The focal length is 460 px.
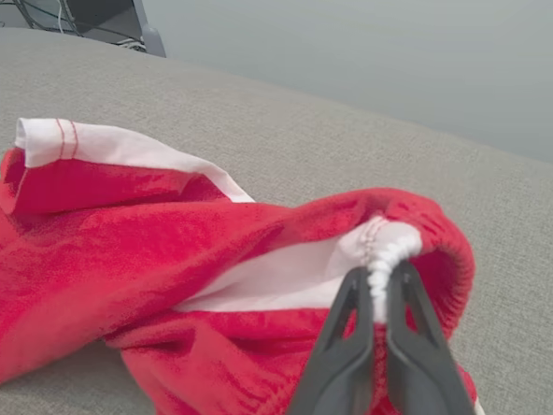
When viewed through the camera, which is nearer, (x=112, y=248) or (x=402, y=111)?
(x=112, y=248)

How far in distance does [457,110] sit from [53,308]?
0.579 m

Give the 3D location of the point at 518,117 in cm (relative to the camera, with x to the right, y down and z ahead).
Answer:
(33.0, -12.4, 58.1)

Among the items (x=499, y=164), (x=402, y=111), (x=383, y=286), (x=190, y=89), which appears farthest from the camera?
(x=402, y=111)

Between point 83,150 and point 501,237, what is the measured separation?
0.228 m

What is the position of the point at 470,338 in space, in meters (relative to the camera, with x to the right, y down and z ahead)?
(0.095, 0.066, 0.217)

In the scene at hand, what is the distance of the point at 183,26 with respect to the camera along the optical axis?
33.83 inches

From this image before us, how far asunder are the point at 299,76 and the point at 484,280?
59.1 centimetres

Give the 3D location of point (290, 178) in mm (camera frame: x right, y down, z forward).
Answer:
(10, -20, 324)

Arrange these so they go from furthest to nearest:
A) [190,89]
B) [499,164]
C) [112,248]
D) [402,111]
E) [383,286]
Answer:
[402,111]
[190,89]
[499,164]
[112,248]
[383,286]

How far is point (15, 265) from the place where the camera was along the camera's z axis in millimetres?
221

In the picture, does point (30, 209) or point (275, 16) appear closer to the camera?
point (30, 209)

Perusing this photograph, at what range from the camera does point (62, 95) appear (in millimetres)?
443

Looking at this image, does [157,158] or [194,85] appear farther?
[194,85]

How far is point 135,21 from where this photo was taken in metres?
1.493

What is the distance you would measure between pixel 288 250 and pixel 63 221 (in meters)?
0.124

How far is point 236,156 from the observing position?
34.7cm

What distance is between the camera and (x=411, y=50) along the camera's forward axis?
2.045ft

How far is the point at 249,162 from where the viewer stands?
1.118ft

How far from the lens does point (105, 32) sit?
1458 millimetres

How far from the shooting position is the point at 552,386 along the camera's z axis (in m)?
0.194

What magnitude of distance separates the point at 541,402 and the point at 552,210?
14.8cm
